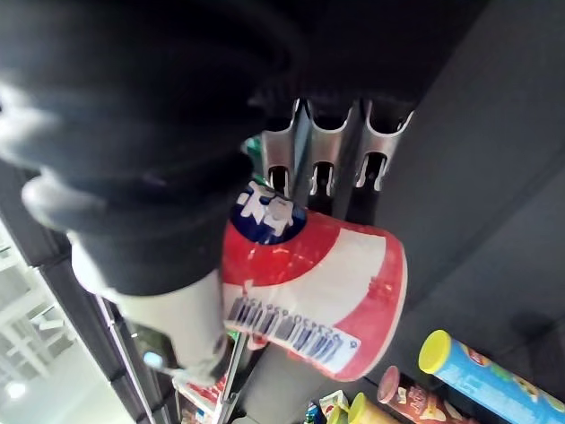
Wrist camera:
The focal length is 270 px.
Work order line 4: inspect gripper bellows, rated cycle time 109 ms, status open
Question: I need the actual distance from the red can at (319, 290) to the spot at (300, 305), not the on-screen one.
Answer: 0.8 centimeters

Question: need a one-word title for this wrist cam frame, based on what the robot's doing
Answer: Grasping

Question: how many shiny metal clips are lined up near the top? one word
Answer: Three

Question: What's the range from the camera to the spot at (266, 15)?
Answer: 5.1 centimeters

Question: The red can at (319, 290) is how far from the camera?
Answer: 9.3 centimeters

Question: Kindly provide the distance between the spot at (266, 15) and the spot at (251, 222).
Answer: 6.0 centimeters

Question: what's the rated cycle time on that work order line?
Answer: The rated cycle time is 109 ms.

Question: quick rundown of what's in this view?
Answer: A black ribbed bellows-like part of the gripper fills the upper left, with a red and white container showing a barcode right beside it. More colourful packages, including a blue tube with a yellow end, sit along the bottom right. The surroundings are mostly dark grey, with a bright ceiling area at lower left.

